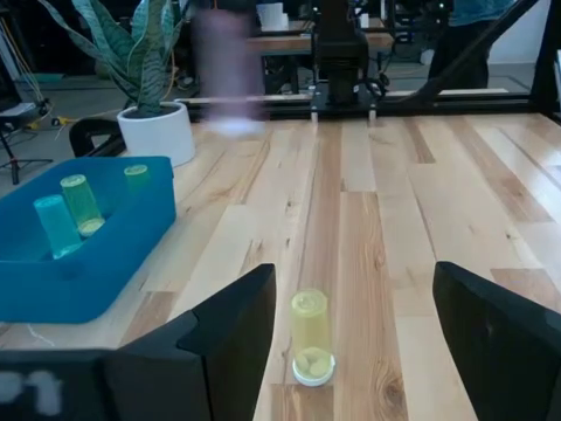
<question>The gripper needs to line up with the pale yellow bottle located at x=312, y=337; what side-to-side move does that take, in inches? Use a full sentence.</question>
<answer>The left-right offset of the pale yellow bottle located at x=312, y=337 with respect to the end effector is 0.7 inches left.</answer>
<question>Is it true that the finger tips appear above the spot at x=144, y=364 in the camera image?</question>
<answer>Yes.</answer>
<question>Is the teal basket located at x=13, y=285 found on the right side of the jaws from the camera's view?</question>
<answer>No.</answer>
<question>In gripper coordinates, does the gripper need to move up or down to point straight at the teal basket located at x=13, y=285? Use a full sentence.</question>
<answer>To aim directly at the teal basket located at x=13, y=285, the end effector must shift, in its own frame, down.</answer>
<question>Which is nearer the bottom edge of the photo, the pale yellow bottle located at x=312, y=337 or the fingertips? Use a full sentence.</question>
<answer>The pale yellow bottle located at x=312, y=337 is nearer the bottom of the photo than the fingertips.</answer>
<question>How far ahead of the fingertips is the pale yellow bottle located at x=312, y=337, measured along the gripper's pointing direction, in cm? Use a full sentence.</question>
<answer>The axial distance from the jaws to the pale yellow bottle located at x=312, y=337 is 9.0 centimeters.</answer>
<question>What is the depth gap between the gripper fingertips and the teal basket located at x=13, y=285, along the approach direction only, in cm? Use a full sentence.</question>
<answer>The along-axis distance from the fingertips to the teal basket located at x=13, y=285 works out to 13.8 centimeters.</answer>
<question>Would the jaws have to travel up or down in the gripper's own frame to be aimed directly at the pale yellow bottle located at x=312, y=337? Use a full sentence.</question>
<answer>In the tool frame, the vertical direction toward the pale yellow bottle located at x=312, y=337 is down.</answer>
